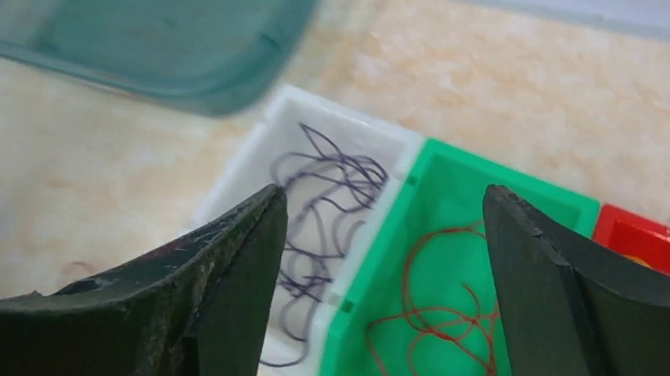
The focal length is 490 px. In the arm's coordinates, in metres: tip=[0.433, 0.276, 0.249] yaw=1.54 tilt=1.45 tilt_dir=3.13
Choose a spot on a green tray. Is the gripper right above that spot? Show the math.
Green tray: at (437, 203)
Going straight down, the gripper lands at: (418, 335)
Offset right in the picture ≈ 0.016 m
Offset up in the picture ≈ 0.096 m
Picture right, in the arm's axes = (cos(yaw), sin(yaw)) = (cos(1.54), sin(1.54)) = (0.031, 1.000)
Picture up, in the arm's axes = (-sin(yaw), cos(yaw)) = (-1.000, 0.031)
Move = offset right × picture right + offset up × picture up = 0.016 × (0.031, 1.000) + 0.096 × (-1.000, 0.031) = (-0.096, 0.019) m
Goal = tip + move = (0.433, 0.276) + (-0.096, 0.019) = (0.337, 0.295) m
Distance to move = √((-0.096)² + 0.019²) = 0.098 m
Lined up (within 0.02 m)? 0.098 ≥ 0.02, so no
